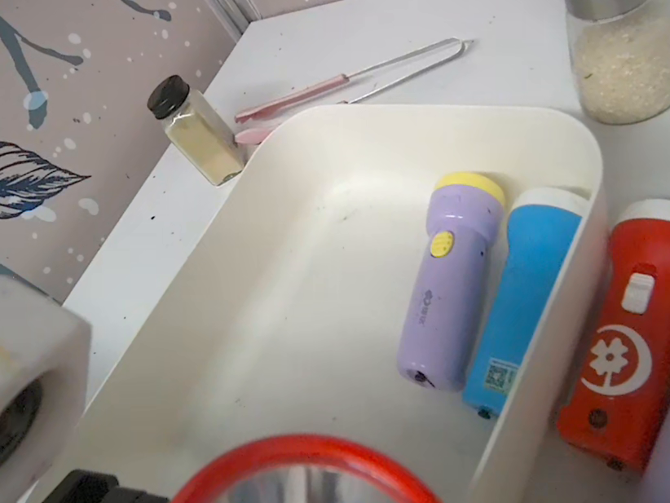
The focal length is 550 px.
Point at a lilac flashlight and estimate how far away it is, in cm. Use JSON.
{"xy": [450, 279], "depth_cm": 31.0}
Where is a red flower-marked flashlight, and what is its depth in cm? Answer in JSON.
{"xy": [631, 327], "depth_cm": 25.2}
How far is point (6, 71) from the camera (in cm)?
62.0
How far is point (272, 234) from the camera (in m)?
0.44
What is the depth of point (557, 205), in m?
0.29
